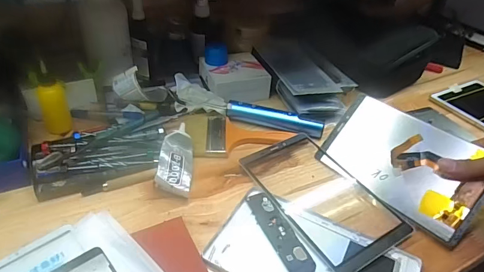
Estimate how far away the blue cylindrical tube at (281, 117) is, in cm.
56.7
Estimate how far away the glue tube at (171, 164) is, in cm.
48.4
